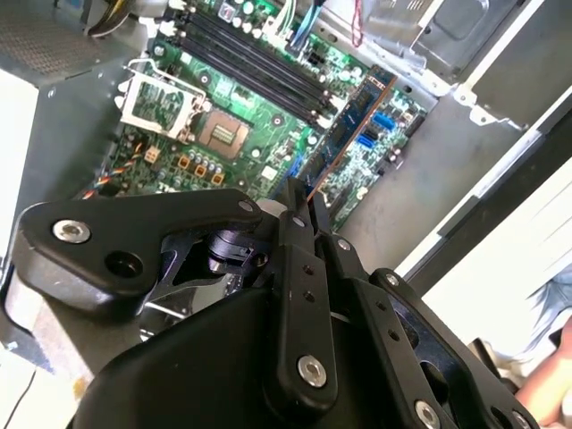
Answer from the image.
What's the camera-distance offset of the spot at pixel (219, 19) beyond the spot at pixel (146, 250)?
=> 0.213 m
What's the camera-distance offset of the spot at pixel (107, 100) beyond the spot at pixel (111, 333)?
=> 0.223 m
What's the camera-distance offset of the spot at pixel (109, 52) beyond the spot at pixel (40, 117)?
=> 0.078 m
Guess how far the spot at pixel (541, 332) is from the lens.
=> 0.900 m
